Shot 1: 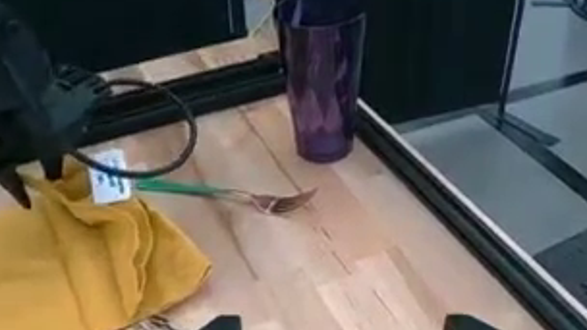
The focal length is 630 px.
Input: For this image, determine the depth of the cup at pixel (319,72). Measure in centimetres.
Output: Approximately 63.4 centimetres.
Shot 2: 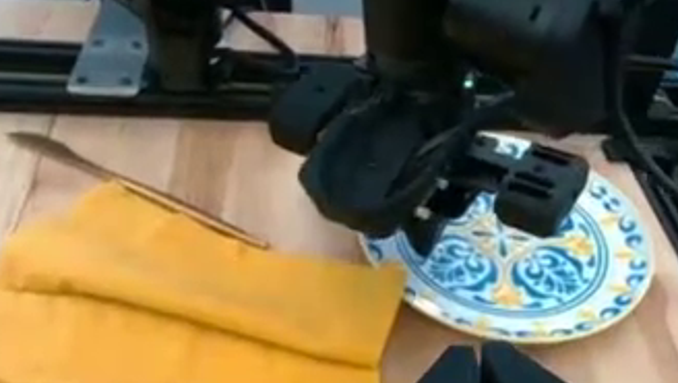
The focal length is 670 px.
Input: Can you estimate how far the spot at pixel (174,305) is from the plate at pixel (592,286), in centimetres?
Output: Approximately 26.8 centimetres.
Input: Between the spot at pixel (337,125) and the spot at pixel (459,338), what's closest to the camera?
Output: The spot at pixel (337,125).
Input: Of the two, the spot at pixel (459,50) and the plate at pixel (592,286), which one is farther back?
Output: The plate at pixel (592,286).
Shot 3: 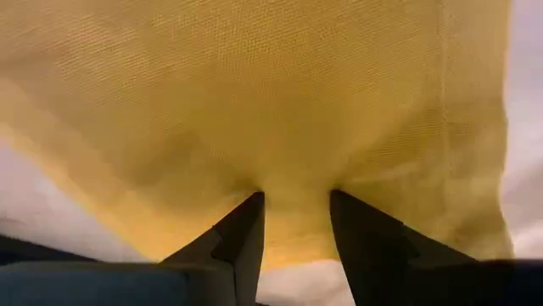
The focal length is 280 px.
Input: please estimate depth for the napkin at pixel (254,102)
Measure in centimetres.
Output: Approximately 8.7 centimetres.
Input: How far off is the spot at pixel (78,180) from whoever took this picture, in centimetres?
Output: Approximately 10.7 centimetres.
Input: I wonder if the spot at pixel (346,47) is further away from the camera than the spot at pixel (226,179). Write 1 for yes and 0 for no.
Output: 0
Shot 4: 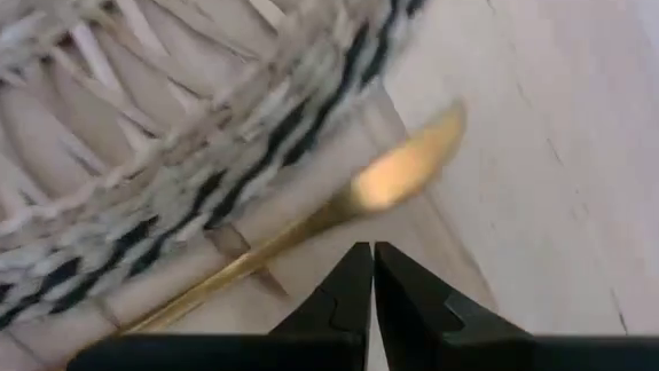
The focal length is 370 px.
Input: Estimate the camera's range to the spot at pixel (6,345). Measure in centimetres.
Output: Approximately 10.3 centimetres.
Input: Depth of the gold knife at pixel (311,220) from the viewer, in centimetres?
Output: Approximately 11.2 centimetres.
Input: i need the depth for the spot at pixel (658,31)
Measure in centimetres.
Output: Approximately 12.4 centimetres.
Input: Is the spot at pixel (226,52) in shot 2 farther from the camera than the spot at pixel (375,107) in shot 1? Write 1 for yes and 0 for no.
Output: 0
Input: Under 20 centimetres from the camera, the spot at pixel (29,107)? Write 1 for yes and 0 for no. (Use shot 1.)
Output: 0
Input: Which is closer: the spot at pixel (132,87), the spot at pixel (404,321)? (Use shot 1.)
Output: The spot at pixel (404,321).
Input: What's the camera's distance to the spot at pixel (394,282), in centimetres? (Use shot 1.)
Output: Approximately 52.9 centimetres.
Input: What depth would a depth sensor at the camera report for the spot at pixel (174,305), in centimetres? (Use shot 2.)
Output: Approximately 40.0 centimetres.
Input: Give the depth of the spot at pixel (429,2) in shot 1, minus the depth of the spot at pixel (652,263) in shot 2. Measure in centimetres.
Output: 136.0 centimetres.
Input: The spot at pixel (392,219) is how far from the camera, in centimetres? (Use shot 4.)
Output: Approximately 11.5 centimetres.
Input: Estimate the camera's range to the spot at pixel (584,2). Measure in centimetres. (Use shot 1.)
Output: Approximately 282.3 centimetres.
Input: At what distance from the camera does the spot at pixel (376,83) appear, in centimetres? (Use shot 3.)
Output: Approximately 8.3 centimetres.
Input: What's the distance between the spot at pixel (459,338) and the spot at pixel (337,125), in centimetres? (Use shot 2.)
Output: Approximately 15.1 centimetres.
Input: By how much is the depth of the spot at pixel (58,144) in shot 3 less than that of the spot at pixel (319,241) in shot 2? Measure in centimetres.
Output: 36.2 centimetres.
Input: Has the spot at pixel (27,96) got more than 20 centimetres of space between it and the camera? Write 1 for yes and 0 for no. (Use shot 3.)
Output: 0
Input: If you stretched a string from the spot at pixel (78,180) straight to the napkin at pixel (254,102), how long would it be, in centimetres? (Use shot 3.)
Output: Approximately 7.8 centimetres.
